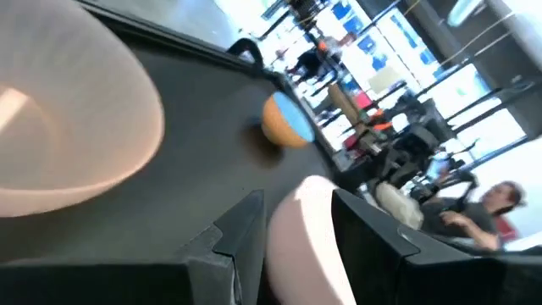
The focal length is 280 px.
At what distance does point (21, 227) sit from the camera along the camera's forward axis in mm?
173

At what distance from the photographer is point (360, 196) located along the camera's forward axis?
2.277 feet

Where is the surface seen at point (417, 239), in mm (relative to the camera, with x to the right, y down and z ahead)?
(35, 20, 65)

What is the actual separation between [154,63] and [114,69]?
183 millimetres

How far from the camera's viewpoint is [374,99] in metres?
2.22

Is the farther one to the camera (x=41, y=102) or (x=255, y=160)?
(x=255, y=160)

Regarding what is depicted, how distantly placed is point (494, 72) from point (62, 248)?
372.1 cm

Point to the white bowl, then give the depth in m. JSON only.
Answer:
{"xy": [309, 246], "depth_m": 0.222}

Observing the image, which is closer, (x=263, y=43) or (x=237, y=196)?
(x=237, y=196)

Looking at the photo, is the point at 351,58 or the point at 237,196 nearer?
the point at 237,196

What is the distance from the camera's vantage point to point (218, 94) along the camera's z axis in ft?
1.58

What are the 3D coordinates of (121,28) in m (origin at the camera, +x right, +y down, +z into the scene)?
(-0.204, -0.171, 0.365)

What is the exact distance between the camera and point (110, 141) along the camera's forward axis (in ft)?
0.67

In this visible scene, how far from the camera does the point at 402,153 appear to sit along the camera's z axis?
57.1 centimetres

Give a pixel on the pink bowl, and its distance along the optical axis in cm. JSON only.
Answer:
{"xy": [69, 144], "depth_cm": 20.9}

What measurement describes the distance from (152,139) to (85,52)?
0.10 meters

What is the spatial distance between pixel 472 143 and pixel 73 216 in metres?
3.58

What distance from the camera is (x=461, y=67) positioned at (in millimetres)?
2913

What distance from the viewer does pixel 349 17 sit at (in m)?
3.04
